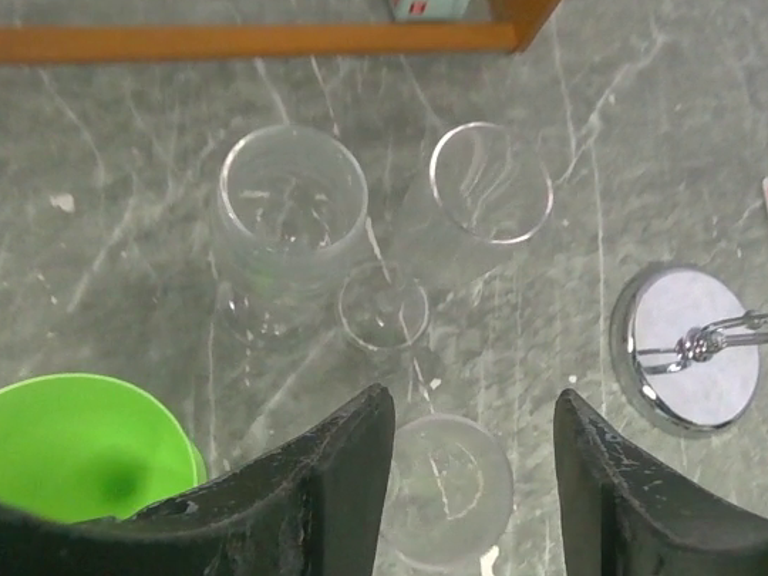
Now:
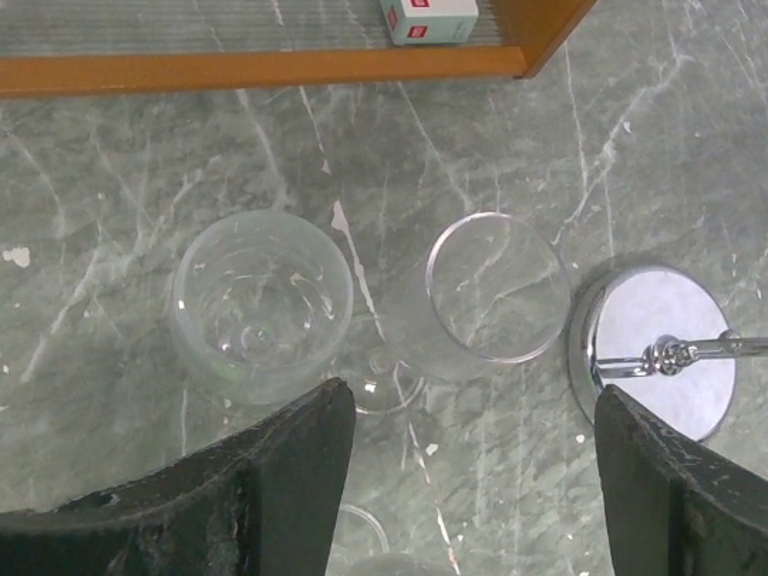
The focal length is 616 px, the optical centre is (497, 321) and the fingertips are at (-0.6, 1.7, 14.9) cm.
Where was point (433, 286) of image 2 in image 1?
[436, 183]
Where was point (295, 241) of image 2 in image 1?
[315, 158]
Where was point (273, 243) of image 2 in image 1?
[296, 163]
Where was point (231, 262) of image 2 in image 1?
[260, 181]
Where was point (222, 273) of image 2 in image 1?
[253, 191]
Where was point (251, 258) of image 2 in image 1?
[276, 179]
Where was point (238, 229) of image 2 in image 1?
[264, 147]
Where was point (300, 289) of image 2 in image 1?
[319, 213]
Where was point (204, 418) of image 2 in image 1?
[228, 349]
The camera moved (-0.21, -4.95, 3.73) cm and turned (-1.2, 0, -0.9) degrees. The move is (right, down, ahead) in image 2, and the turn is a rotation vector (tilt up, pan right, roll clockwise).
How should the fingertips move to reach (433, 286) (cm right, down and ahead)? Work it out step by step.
In image 1: (436, 183)
Lens distortion: small
With the camera's turn undone = (436, 183) rotated by (1.2, 0, 0.9) degrees = (438, 168)
Shift in y = 168 - 286 = -118 px
Pixels from centre = 168 - 321 = -153 px
Depth = (focal length * move down - pixels from centre * move ahead) / shift = (616 * (-4.95) - (-153) * 3.73) / (-118) = (-3049.2 - (-570.69)) / (-118) = -2478.51 / (-118) = 21.0 cm
Right of the camera = (x - centre x) * depth / focal length = (433 - 497) * 21.0 / 616 = -2.2 cm
Down from the camera = (y - centre y) * depth / focal length = (286 - 321) * 21.0 / 616 = -1.2 cm
From the fingertips = (right, down, depth) - fingertips = (-2.2, -1.2, 21.0) - (-0.6, 1.7, 14.9) = (-1.6, -2.9, 6.1) cm
Would the fingertips close on that exact spot? no
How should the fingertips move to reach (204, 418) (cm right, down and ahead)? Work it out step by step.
In image 1: (228, 349)
Lens distortion: small
With the camera's turn undone = (228, 349) rotated by (1.2, 0, 0.9) degrees = (228, 332)
Shift in y = 332 - 418 = -86 px
Pixels from centre = 332 - 321 = 11 px
Depth = (focal length * move down - pixels from centre * move ahead) / shift = (616 * (-4.95) - 11 * 3.73) / (-86) = (-3049.2 - 41.03) / (-86) = -3090.23 / (-86) = 35.9 cm
Right of the camera = (x - centre x) * depth / focal length = (204 - 497) * 35.9 / 616 = -17.1 cm
Down from the camera = (y - centre y) * depth / focal length = (418 - 321) * 35.9 / 616 = 5.7 cm
From the fingertips = (right, down, depth) - fingertips = (-17.1, 5.7, 35.9) - (-0.6, 1.7, 14.9) = (-16.5, 4.0, 21.0) cm
Would the fingertips close on that exact spot? no
